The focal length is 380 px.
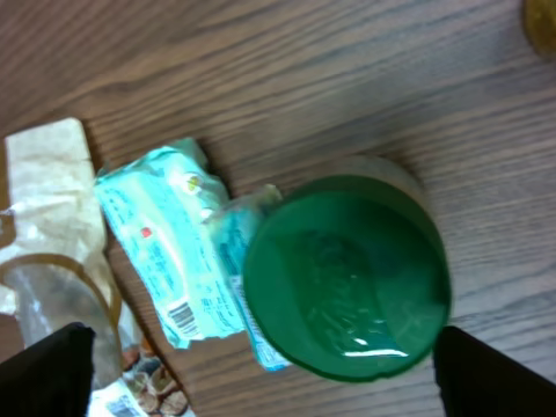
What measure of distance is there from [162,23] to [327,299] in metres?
0.170

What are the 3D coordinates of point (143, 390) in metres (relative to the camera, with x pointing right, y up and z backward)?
(-0.088, -0.119, -0.242)

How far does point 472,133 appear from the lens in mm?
172

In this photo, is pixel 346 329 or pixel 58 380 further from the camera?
pixel 346 329

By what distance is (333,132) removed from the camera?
18.9cm

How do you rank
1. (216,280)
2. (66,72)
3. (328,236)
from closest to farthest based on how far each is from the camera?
(328,236) → (216,280) → (66,72)

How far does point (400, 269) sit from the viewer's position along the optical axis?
0.110 m

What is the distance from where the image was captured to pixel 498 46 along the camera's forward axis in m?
0.160

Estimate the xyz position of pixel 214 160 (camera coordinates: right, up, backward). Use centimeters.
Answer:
(-3.6, 2.7, -21.1)

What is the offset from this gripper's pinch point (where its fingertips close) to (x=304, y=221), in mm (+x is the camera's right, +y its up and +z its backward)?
(10, 30, -20)

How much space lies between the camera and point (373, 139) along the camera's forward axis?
0.605 ft

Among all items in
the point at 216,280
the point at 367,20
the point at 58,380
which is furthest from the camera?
the point at 216,280

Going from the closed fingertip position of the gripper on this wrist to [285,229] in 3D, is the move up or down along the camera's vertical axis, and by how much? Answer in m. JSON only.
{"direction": "up", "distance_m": 0.028}

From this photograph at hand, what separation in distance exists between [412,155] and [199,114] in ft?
0.375

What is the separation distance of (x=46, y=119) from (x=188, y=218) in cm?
12.9

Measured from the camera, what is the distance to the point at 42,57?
22.6 centimetres

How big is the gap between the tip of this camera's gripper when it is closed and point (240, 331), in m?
0.150

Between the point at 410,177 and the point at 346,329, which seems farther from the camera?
the point at 410,177

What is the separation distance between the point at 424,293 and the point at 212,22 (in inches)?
6.48

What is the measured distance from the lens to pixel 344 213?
0.363ft

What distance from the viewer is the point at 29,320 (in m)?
0.212

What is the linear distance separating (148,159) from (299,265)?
0.365 feet

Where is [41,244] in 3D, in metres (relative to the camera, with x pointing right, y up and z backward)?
(-0.133, -0.020, -0.208)

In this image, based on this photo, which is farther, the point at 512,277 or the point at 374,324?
the point at 512,277

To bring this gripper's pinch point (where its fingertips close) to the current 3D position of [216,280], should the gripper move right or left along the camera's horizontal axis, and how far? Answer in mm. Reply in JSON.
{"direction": "left", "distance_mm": 31}

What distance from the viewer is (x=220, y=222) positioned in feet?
0.527

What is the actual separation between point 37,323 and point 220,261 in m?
0.129
